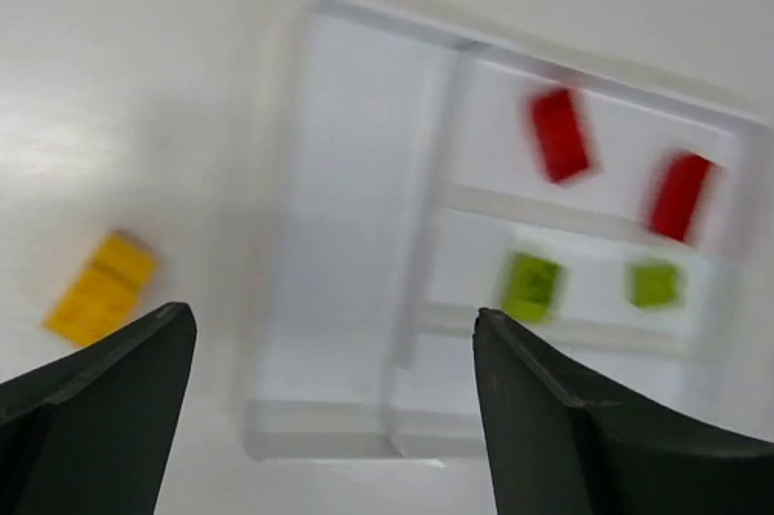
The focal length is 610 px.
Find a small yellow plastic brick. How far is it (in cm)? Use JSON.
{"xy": [99, 300], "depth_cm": 31.5}
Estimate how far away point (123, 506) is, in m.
0.107
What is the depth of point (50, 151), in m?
0.322
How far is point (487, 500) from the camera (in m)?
0.446
